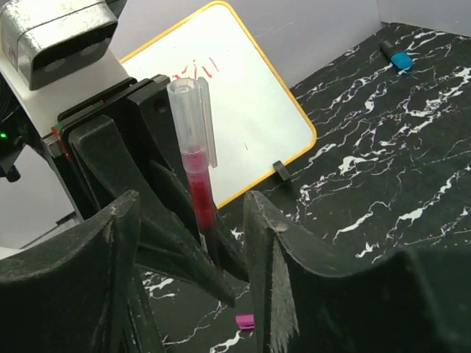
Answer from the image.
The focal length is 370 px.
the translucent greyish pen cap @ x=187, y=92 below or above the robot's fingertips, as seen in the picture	Above.
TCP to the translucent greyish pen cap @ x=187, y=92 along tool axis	2.0 cm.
